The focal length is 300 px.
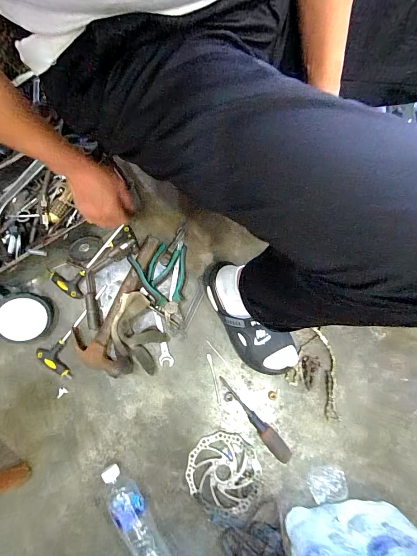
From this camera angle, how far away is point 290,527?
23.48 inches

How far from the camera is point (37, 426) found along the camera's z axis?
635mm

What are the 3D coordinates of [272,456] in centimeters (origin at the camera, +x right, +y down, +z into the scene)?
(13.6, 37.9, 62.7)

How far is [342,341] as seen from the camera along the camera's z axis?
2.225ft

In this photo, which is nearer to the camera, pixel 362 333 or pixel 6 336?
pixel 6 336

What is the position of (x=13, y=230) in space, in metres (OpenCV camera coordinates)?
(-0.416, -0.101, 0.631)

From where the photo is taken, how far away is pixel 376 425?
2.166ft

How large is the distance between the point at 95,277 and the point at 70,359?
0.190 metres

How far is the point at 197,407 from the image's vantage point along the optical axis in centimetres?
65.0

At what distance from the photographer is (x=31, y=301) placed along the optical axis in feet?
2.040

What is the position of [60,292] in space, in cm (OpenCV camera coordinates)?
(-34.0, 3.4, 67.9)

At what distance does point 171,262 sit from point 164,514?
532mm

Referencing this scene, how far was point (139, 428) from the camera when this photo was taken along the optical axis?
2.098 feet

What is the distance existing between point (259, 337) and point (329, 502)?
37.8 centimetres

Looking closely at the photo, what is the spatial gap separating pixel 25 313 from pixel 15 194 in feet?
0.847

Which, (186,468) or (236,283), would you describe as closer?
(236,283)

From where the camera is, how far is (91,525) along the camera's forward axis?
59.9 centimetres

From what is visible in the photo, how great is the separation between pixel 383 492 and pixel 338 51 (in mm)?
814

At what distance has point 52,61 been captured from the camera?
29.4 cm

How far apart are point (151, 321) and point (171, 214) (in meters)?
0.262

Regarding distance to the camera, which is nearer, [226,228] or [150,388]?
[150,388]
